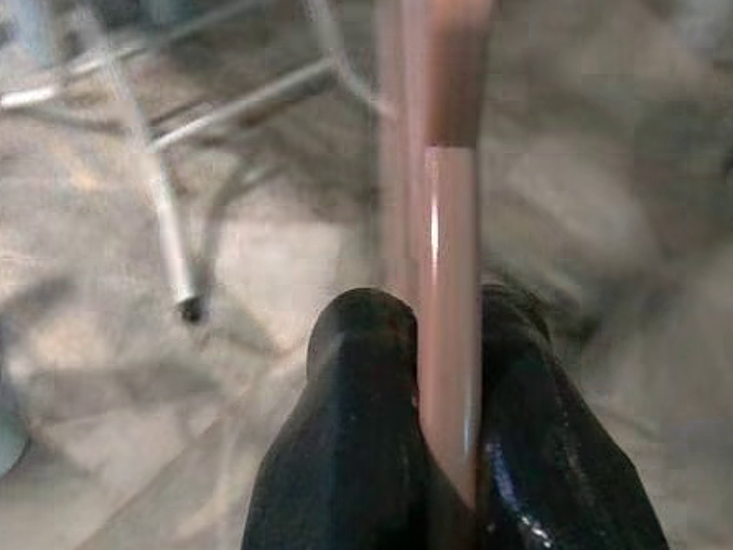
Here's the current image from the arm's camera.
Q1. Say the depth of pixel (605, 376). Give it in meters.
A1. 0.891 m

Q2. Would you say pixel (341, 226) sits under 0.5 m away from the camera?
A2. Nope

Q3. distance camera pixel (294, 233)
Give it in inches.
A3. 40.3 in

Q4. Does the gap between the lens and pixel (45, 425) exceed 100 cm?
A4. Nope

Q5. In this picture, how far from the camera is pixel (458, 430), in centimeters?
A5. 6.4 cm

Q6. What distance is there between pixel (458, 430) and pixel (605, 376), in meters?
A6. 0.893 m

